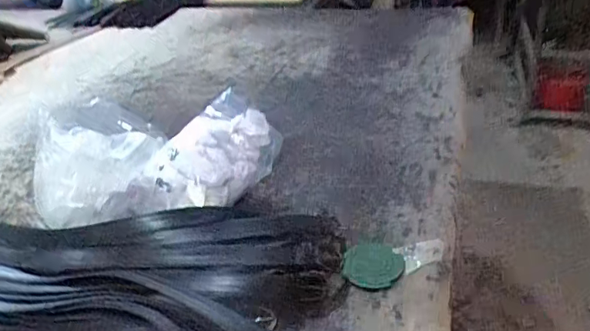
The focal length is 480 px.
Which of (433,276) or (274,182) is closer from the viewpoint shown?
(433,276)

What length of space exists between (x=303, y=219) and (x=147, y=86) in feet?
2.308

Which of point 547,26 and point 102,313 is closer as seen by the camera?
point 102,313

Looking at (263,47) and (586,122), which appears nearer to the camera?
(263,47)

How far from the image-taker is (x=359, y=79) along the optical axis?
3.687 feet

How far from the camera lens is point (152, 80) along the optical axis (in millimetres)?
1168

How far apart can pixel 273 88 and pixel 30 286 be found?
2.473 ft

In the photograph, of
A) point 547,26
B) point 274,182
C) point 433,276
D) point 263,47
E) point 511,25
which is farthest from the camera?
point 547,26

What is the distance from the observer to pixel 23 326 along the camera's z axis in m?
0.529

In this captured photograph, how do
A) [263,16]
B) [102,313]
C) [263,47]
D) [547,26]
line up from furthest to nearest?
[547,26]
[263,16]
[263,47]
[102,313]

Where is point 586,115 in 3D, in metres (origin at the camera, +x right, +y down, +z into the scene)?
(1.298, -0.221, 2.158)

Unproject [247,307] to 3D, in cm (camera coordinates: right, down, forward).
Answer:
(-5.0, 15.1, 51.3)

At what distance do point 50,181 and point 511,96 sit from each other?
218.7 centimetres

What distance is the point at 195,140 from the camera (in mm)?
643

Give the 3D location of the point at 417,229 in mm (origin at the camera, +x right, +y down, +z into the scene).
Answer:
(162, 84, 640)

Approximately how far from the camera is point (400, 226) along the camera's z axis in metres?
0.642

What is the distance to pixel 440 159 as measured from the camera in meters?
0.779

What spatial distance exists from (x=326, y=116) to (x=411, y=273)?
2.481 ft

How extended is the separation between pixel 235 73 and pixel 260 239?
0.745 m

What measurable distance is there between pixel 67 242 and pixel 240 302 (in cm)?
23.9

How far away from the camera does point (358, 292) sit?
551 millimetres

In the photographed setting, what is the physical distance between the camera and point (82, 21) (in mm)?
1624

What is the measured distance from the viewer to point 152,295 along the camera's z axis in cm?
49.3
